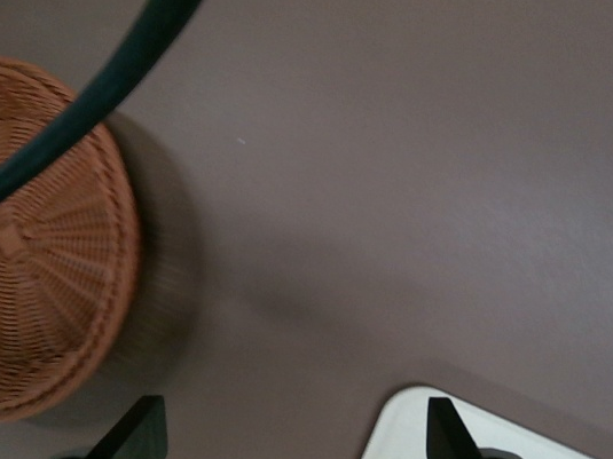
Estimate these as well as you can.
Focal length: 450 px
Question: From the fingertips, how far forward (along the gripper axis) is the basket at 32,277 (cm)?
Answer: The basket at 32,277 is 22.8 cm ahead.

Question: My fingers vs the basket at 32,277: how far apart, left to right (cm)?
Answer: Maybe 25.0 cm left.

